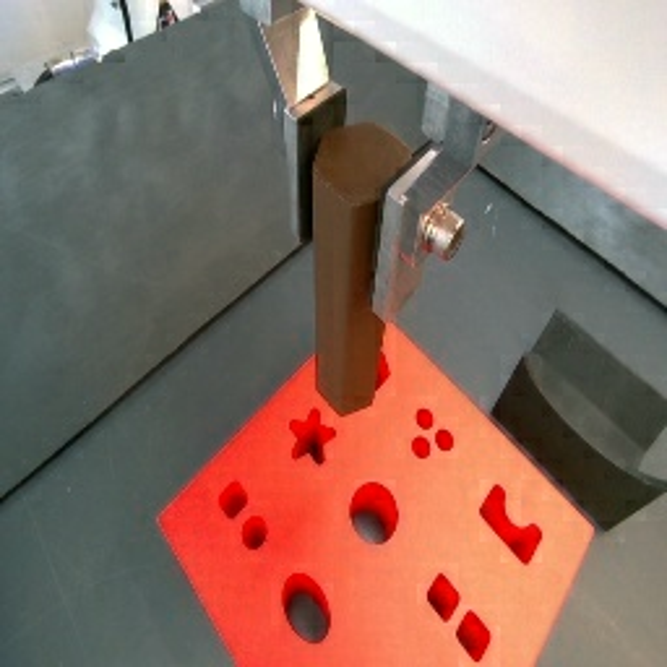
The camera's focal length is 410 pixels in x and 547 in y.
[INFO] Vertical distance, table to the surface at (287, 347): 0.000 meters
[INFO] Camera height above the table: 0.349 meters
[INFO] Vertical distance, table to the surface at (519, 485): 0.050 meters
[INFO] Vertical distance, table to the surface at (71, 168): 0.122 meters
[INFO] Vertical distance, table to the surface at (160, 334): 0.022 meters
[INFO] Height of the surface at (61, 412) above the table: 0.022 meters
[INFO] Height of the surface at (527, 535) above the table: 0.041 meters
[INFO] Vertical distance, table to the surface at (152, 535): 0.000 meters
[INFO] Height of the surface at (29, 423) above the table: 0.028 meters
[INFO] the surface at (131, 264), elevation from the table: 0.064 meters
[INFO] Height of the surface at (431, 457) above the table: 0.050 meters
